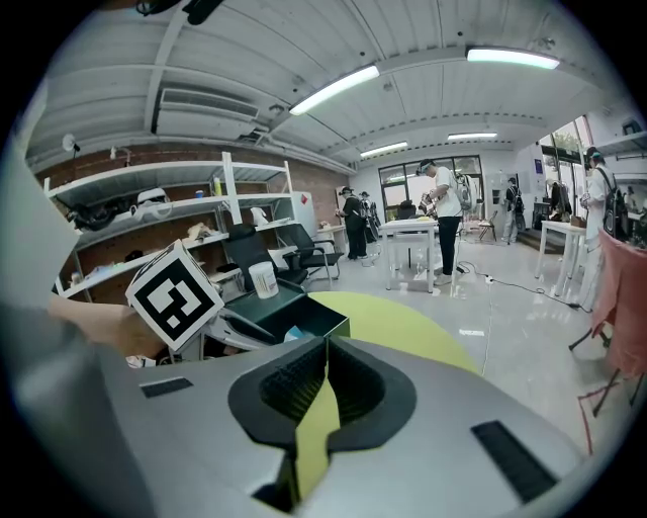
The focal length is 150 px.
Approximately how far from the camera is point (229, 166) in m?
1.54

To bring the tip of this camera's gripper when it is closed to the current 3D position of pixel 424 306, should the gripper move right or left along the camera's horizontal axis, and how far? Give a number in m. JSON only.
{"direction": "right", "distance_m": 1.077}

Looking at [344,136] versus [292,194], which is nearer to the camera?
[292,194]

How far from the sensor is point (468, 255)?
2427 mm

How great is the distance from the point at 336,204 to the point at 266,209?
2.83 meters

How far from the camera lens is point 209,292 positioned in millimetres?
121

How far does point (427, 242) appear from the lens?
1731mm

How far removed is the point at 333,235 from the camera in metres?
4.02

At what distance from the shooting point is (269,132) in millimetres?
2252

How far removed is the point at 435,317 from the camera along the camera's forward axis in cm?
128.6

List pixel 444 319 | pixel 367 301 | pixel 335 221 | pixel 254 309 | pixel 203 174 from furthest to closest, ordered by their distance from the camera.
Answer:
pixel 335 221
pixel 203 174
pixel 444 319
pixel 367 301
pixel 254 309

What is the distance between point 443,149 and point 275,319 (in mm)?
6465

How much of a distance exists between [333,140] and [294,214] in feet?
8.51

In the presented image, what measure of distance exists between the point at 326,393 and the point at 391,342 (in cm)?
16.4

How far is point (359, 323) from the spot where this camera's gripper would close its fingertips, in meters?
0.29

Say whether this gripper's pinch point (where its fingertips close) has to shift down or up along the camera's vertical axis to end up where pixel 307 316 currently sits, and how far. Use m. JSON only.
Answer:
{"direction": "down", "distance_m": 0.084}

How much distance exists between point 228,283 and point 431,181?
6.36 metres

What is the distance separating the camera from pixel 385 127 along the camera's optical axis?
293.1 centimetres

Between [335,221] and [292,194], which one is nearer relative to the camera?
[292,194]

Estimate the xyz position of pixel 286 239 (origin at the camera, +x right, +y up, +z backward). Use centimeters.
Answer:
(-79.3, 42.2, -296.6)

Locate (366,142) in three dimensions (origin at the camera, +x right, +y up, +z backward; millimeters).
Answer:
(1027, 3055, -3314)

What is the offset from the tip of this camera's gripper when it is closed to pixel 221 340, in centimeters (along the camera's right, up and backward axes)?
(-9.7, -2.7, -1.9)

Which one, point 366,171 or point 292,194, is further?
point 366,171

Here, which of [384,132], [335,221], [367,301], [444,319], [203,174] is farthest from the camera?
[335,221]

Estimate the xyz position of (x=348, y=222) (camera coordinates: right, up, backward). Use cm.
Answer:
(48.0, 85.3, -331.7)

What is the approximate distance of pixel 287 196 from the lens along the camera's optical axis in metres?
2.35

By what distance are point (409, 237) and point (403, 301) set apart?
1.01 meters
